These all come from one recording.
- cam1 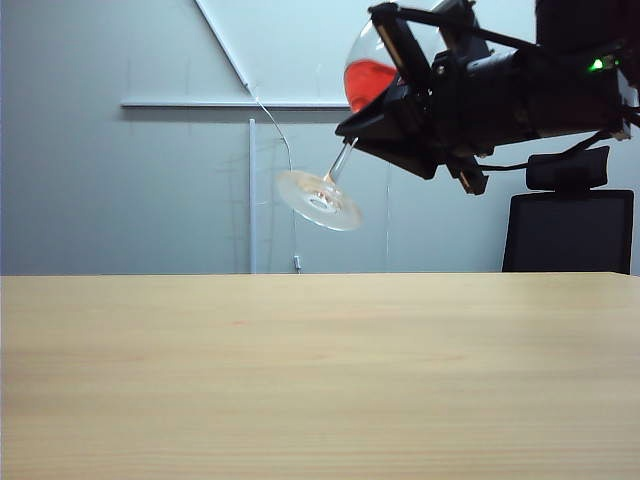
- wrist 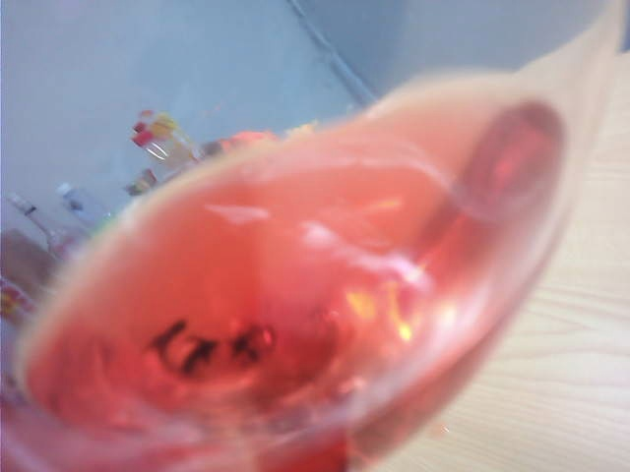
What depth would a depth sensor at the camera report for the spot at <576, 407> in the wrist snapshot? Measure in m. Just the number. 0.240
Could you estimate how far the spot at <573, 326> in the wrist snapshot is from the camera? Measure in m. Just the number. 0.278
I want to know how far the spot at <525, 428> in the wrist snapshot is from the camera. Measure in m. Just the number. 0.249
